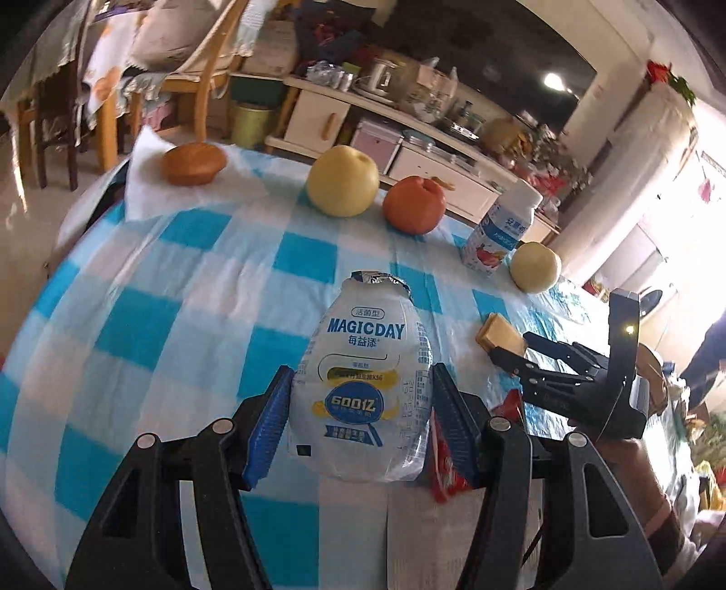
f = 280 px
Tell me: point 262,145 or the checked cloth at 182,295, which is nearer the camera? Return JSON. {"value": "checked cloth at 182,295"}
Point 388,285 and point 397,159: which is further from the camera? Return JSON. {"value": "point 397,159"}
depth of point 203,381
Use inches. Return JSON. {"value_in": 5.5}
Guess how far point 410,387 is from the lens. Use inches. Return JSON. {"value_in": 3.9}
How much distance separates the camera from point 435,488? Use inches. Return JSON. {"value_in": 5.5}
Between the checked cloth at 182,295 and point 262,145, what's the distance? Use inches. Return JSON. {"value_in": 54.9}
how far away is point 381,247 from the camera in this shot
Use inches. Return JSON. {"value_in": 11.5}
